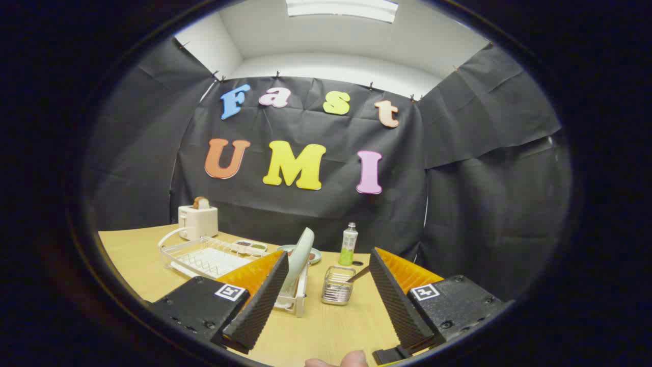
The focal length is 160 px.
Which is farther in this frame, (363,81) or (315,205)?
(363,81)

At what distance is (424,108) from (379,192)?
932mm

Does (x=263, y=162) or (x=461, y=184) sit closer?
(x=461, y=184)

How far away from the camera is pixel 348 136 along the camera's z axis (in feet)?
3.460

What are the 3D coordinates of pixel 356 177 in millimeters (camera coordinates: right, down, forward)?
(158, -71, 990)

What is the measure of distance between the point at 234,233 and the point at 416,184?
123.8 cm

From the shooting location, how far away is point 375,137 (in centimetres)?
106.7

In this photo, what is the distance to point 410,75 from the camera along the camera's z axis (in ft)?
3.795

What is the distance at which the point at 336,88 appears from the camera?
1.114 meters

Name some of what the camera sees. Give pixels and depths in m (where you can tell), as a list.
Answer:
- small dish rack [297, 298]
- pale wooden table [346, 331]
- mesh basket [337, 285]
- wire tray [204, 257]
- green bottle [349, 244]: 0.621 m
- white toaster [197, 221]: 0.513 m

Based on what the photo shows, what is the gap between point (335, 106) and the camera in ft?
3.569

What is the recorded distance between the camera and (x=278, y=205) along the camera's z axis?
0.919 metres

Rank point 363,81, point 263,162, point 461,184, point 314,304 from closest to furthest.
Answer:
point 314,304 → point 461,184 → point 263,162 → point 363,81

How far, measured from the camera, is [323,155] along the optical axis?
100.3 centimetres

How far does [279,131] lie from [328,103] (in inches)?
17.76

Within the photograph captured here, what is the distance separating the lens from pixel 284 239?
2.924 feet

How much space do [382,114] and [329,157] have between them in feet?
2.008

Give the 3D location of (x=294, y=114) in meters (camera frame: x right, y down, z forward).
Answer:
(-0.251, -0.578, 1.021)
